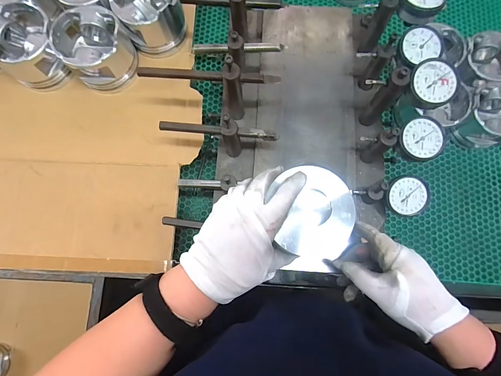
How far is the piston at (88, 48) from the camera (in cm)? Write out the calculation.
Edge pixels: (60, 13), (129, 82)
Physical size ≈ 15.3 cm
Apparent size = √((129 − 60)² + (82 − 13)²) = 98 px
Focal length ≈ 290 px
Depth = focal length × physical size ÷ apparent size = 290 × 15.3 ÷ 98 = 45.3 cm
